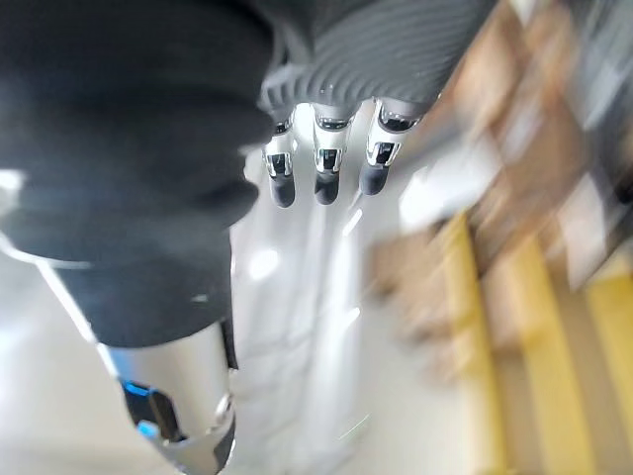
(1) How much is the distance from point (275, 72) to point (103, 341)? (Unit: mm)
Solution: Roughly 98 mm.
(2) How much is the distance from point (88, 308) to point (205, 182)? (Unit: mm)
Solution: Roughly 55 mm.
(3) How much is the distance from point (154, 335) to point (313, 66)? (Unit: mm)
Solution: Roughly 94 mm.
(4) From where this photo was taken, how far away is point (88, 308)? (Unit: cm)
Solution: Maybe 8.7 cm.
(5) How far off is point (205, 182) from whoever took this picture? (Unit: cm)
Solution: Somewhere near 6.6 cm.
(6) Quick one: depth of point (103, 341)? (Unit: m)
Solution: 0.098 m or so.
